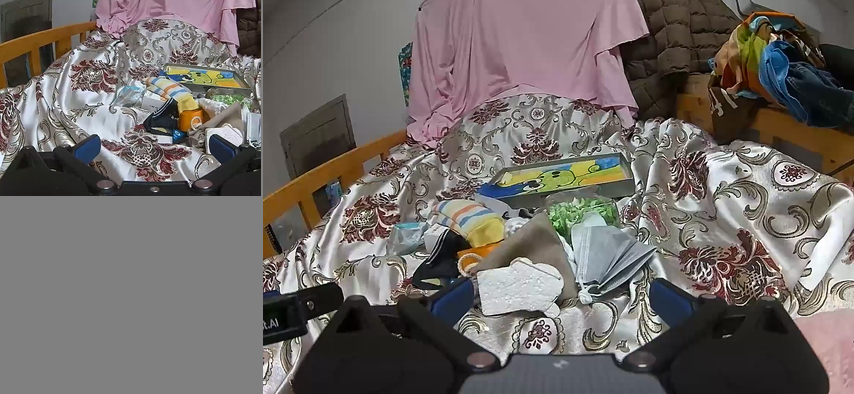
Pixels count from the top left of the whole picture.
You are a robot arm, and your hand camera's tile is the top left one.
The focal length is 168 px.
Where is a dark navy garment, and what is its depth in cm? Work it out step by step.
Position in the image: (162, 119)
Edges: (156, 110), (174, 129)
Size in pixels = √((174 − 156)² + (129 − 110)²) = 26 px
Real size ≈ 6.2 cm
Depth = focal length × real size / size in pixels = 168 × 6.2 / 26 = 40.1 cm
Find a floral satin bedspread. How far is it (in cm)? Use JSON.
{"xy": [81, 111], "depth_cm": 34.7}
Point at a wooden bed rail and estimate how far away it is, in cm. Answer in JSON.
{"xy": [29, 46], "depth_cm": 42.9}
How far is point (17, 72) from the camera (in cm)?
138.9
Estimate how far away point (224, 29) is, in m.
0.97
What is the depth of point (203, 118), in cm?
40.2
